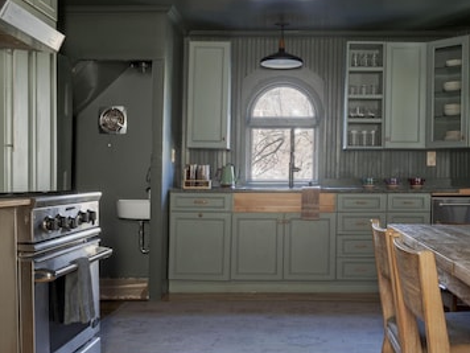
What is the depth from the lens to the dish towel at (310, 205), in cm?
492.2
